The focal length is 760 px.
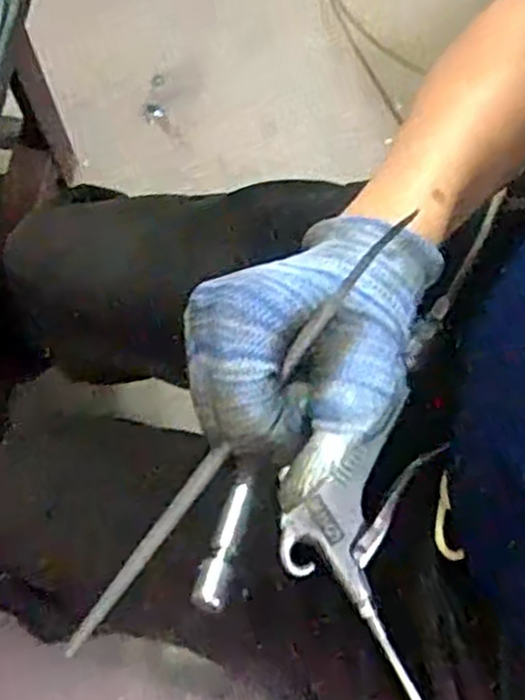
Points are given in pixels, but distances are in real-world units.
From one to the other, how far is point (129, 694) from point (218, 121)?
0.77 metres

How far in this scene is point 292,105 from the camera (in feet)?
3.78

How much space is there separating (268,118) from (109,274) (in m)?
0.74

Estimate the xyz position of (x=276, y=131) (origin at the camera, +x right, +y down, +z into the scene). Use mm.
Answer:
(21, -341, 1147)

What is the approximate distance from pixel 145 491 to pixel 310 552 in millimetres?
110

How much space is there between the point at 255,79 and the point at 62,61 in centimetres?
30.3

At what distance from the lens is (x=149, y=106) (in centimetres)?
107.9

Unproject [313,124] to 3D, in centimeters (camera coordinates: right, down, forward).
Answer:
(8.0, -35.6, 116.0)

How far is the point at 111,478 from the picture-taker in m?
0.48

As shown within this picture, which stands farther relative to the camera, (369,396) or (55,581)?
(55,581)

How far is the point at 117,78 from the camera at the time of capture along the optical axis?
1054 mm

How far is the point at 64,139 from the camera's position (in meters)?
1.01

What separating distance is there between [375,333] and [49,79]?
2.915 feet

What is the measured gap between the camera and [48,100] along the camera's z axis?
100.0cm

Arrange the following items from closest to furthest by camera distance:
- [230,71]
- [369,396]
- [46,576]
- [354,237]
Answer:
[369,396]
[354,237]
[46,576]
[230,71]

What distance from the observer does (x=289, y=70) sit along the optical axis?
1.15m

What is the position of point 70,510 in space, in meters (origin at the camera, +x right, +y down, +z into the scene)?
(-0.117, 0.095, 0.468)

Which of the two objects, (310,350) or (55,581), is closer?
(310,350)

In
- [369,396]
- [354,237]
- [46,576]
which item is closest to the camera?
[369,396]

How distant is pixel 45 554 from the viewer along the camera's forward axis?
1.524 ft

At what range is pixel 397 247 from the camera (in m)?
0.29

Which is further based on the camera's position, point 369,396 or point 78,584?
point 78,584

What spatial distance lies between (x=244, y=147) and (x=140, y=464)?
756 mm
